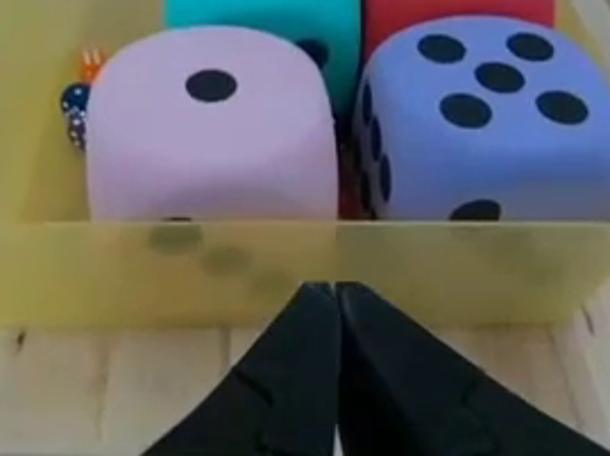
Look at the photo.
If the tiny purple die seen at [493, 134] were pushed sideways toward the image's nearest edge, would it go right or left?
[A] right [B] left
[A] right
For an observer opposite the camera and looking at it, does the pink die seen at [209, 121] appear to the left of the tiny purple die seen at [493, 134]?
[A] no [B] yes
[A] no
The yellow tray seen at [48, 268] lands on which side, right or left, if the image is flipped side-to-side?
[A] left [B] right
[B] right
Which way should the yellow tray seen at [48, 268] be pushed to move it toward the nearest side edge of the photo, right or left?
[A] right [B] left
[B] left
